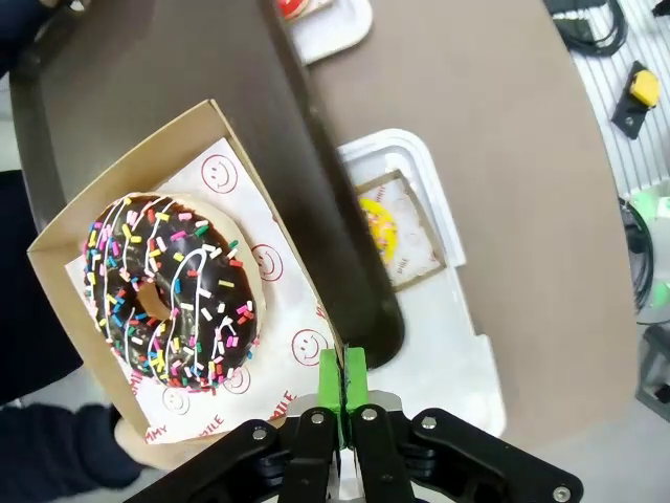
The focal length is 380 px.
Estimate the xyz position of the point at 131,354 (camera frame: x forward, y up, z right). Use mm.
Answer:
(157, -46, -95)

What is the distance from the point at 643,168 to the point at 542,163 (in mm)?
322

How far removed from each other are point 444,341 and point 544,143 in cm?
29.0

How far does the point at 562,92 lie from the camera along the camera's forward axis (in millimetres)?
400

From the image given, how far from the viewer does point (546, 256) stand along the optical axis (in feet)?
1.456

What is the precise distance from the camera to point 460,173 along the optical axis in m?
0.441

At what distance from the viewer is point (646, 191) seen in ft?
1.693

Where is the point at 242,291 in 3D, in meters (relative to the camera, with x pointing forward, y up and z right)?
(0.149, -0.014, -0.037)

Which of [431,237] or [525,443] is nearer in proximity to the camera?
[431,237]

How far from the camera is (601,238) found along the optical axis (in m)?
0.427

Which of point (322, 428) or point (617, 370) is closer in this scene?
point (322, 428)

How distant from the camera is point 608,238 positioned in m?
0.426

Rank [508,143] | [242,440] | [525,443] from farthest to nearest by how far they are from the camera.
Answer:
[525,443] > [508,143] > [242,440]

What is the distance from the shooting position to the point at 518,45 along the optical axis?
0.397 metres

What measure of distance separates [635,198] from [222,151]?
0.695m

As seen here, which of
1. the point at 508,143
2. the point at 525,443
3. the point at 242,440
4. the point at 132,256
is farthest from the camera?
the point at 525,443

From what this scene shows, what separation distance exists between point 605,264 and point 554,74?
266mm

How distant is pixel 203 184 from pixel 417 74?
1.194 feet

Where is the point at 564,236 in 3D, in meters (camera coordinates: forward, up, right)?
(0.435, 0.027, 0.303)

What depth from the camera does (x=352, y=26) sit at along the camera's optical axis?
0.401 meters

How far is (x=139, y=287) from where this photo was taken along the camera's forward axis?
0.155 m

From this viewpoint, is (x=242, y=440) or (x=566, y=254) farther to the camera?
(x=566, y=254)

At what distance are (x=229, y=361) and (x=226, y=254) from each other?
0.047 m
